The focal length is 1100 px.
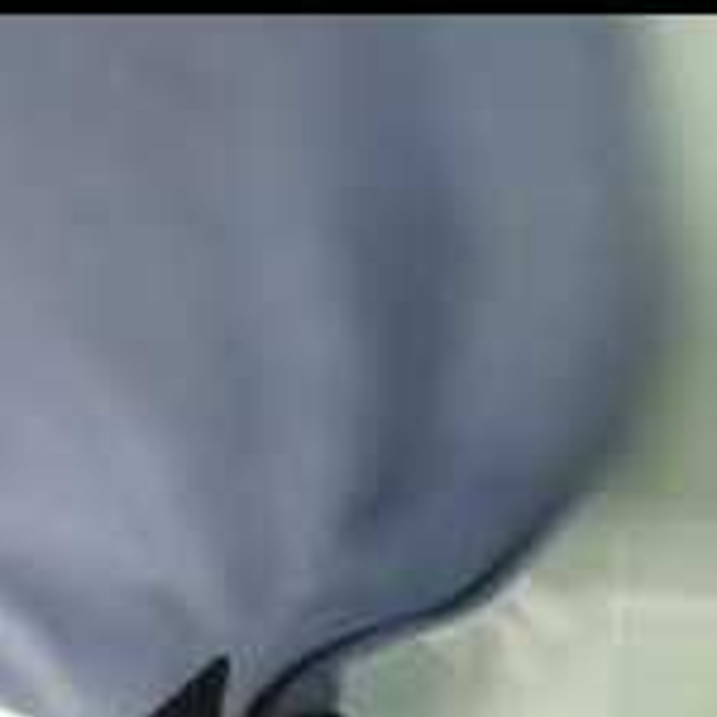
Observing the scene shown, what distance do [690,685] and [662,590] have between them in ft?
0.059

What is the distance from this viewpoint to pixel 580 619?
180 millimetres

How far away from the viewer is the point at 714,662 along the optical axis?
16.7 cm

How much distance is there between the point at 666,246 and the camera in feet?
0.465

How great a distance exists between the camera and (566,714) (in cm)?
19.1

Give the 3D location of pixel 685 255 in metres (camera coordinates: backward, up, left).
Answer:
(-0.141, 0.012, -0.039)

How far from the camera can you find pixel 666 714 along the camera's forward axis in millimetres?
178

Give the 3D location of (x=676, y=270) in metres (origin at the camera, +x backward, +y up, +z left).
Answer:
(-0.142, 0.011, -0.039)

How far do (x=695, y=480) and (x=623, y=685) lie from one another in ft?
0.147

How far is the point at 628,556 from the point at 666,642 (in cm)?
1.6

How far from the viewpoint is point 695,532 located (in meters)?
0.158

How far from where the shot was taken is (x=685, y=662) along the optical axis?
17.0cm

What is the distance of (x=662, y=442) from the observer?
156 mm

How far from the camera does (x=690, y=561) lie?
0.529 feet

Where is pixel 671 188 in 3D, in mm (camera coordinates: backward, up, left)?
(-138, 20, -37)
